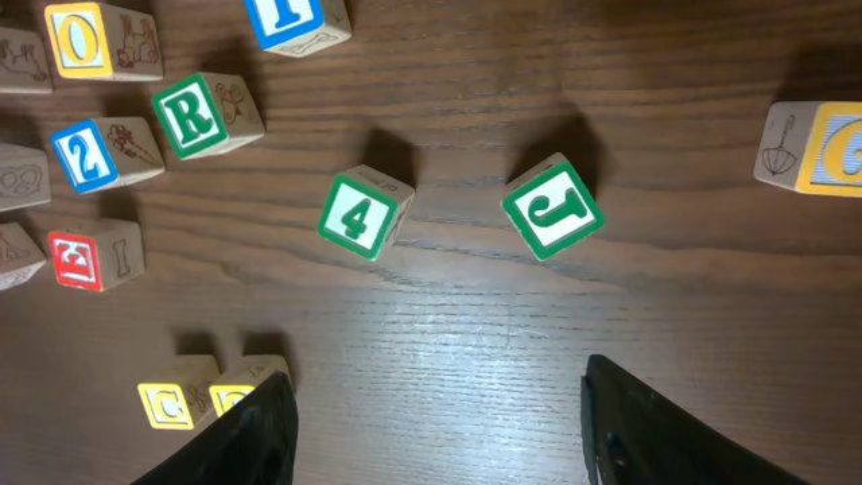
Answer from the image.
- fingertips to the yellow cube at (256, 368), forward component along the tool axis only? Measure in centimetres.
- 11.8 cm
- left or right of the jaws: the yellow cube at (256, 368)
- left
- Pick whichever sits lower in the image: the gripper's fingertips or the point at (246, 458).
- the point at (246, 458)
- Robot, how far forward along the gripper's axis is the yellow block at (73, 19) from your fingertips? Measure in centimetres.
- 13.8 cm
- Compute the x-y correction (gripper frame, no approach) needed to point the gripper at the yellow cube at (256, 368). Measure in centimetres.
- left: 9.5 cm / down: 9.4 cm
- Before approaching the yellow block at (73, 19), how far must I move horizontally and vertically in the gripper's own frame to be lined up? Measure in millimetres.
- left: 154 mm / up: 80 mm
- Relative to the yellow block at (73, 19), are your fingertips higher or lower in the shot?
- lower
